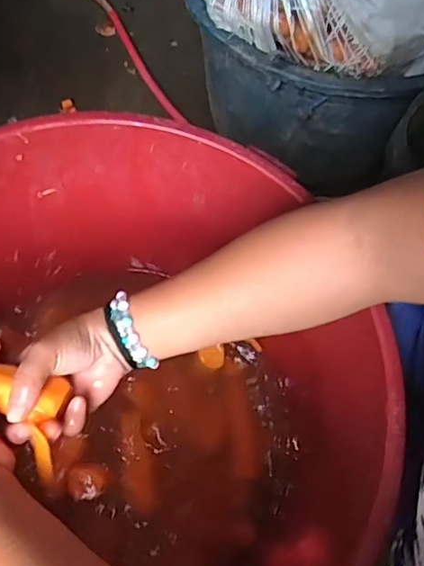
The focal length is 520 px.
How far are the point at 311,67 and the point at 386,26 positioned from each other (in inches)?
4.65

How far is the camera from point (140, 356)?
39.8 cm

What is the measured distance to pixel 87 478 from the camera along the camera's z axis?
543 mm

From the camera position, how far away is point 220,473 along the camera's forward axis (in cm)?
57.4

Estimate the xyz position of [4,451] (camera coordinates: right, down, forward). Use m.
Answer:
(-0.149, 0.120, 0.361)

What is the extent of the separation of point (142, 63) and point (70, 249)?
2.630 ft

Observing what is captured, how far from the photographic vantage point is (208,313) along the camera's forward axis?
1.226ft

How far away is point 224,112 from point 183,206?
576 mm

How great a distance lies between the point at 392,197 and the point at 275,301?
98 millimetres

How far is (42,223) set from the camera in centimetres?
53.9

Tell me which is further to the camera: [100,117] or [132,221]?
[132,221]

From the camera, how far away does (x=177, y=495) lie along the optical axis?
1.817 feet

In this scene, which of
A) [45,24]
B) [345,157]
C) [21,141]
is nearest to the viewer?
[21,141]

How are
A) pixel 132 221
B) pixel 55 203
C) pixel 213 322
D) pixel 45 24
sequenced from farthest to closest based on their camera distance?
pixel 45 24, pixel 132 221, pixel 55 203, pixel 213 322

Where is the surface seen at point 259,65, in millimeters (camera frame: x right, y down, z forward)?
(72, -335, 836)

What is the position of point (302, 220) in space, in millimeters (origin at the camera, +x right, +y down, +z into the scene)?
(57, -39, 339)

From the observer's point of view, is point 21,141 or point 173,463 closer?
point 21,141

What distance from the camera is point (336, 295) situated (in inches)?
13.66

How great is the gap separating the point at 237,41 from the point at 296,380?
564mm

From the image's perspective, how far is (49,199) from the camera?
51.6 cm

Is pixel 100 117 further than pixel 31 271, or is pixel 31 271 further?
pixel 31 271

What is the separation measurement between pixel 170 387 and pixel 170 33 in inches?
39.69

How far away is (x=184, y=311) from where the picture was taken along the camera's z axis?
37.6 cm
